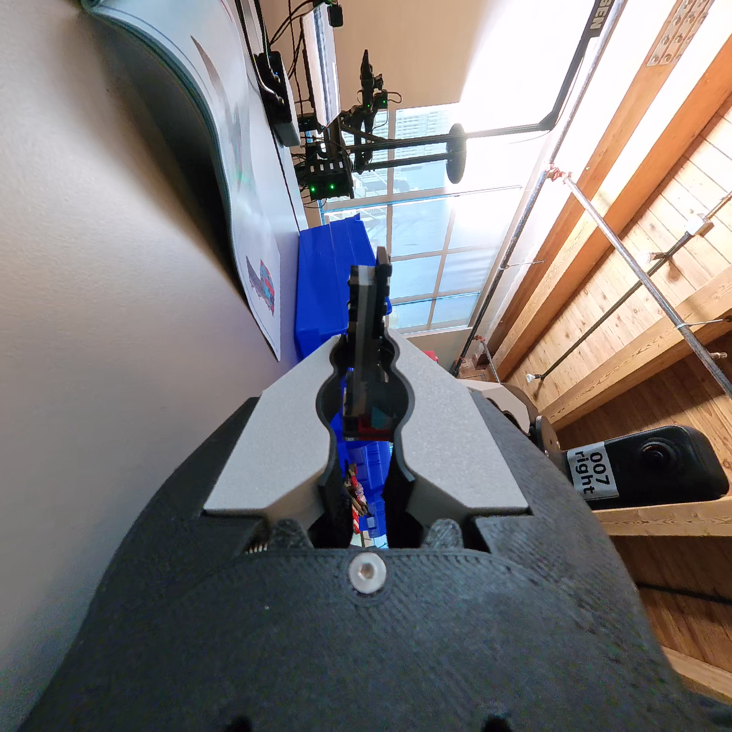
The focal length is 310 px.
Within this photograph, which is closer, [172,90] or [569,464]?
[172,90]

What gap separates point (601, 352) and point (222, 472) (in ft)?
13.402

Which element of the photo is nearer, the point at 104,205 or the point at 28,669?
the point at 28,669

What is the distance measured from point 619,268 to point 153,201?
383.4 centimetres

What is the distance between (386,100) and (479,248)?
95.74 inches

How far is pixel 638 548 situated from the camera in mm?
3130

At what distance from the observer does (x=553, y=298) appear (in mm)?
3587

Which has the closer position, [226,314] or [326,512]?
[326,512]

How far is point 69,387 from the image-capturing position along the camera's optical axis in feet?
0.214

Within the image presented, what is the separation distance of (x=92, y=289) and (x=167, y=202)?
0.059 metres

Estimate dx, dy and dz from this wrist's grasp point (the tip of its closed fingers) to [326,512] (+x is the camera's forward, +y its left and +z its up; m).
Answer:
(-0.077, 0.010, -0.052)

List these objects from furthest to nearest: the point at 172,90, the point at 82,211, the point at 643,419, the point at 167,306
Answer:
the point at 643,419, the point at 172,90, the point at 167,306, the point at 82,211

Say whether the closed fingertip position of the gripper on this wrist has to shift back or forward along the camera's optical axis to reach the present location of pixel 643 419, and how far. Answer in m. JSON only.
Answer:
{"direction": "forward", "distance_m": 2.725}

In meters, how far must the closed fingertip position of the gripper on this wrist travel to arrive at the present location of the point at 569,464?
0.209

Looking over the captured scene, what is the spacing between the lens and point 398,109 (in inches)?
89.86

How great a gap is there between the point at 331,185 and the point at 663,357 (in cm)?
275.9

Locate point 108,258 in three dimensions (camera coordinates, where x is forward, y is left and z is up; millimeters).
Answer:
(81, 68, 28)

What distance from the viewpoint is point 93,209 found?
7.9 centimetres

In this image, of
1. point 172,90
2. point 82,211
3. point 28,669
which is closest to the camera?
point 28,669

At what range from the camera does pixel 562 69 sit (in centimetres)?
224.6

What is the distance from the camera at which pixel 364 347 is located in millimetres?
125

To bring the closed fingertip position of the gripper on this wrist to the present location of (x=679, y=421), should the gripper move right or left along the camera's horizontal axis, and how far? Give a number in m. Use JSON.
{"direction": "right", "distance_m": 2.603}

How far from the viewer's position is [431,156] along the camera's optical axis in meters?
2.394

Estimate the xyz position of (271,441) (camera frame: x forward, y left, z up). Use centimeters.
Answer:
(7.9, 2.4, -1.9)

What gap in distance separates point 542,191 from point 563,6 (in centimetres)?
127.4

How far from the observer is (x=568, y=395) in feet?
11.202

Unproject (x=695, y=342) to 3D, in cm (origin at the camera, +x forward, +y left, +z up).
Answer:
(181.4, -194.9, 13.8)
